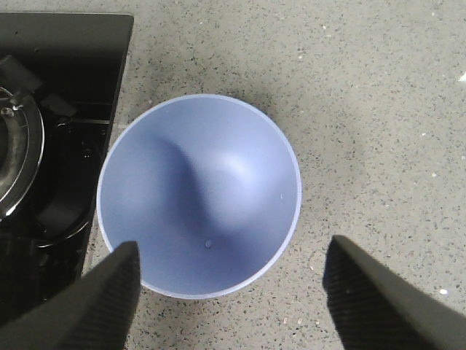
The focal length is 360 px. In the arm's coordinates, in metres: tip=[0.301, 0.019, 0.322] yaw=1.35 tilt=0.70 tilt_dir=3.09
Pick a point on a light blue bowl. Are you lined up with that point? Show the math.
Light blue bowl: at (199, 181)
Spot straight below the gripper: (264, 275)
Offset right in the image ≈ -0.058 m
Offset up in the image ≈ 0.084 m
Image right, in the arm's axes = (cos(yaw), sin(yaw)) = (cos(1.35), sin(1.35)) = (0.219, 0.976)
Image up, in the arm's axes = (-sin(yaw), cos(yaw)) = (-0.976, 0.219)
Move = offset right × image right + offset up × image up = -0.058 × (0.219, 0.976) + 0.084 × (-0.976, 0.219) = (-0.095, -0.038) m
Goal = tip + move = (0.301, 0.019) + (-0.095, -0.038) = (0.206, -0.019) m
Distance to move = √((-0.095)² + (-0.038)²) = 0.102 m
Lined up (within 0.02 m)? 0.102 ≥ 0.02, so no
